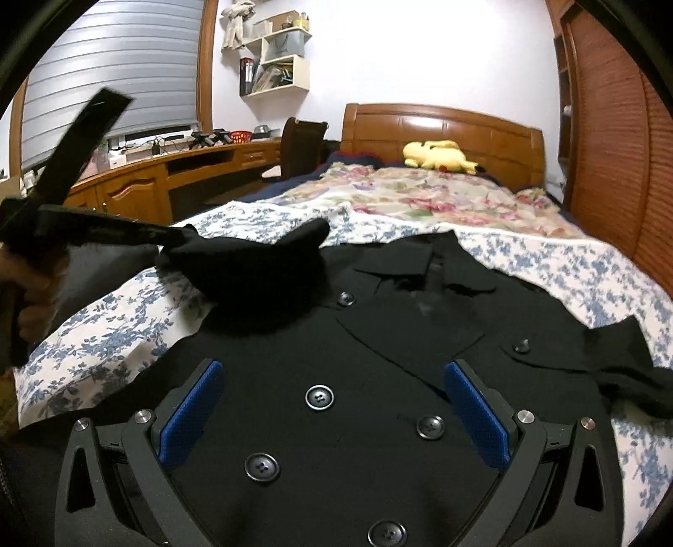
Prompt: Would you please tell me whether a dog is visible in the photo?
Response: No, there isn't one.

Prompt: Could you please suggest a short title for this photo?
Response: Black coat spread on a bed

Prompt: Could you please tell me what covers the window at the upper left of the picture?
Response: Grey blinds

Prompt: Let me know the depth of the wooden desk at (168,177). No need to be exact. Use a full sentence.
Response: The distance from the camera to the wooden desk at (168,177) is 1.0m.

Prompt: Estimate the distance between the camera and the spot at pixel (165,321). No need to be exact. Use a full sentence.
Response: The z-distance from the camera to the spot at pixel (165,321) is 0.3m.

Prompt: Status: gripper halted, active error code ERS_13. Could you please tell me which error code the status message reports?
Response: ERS_13

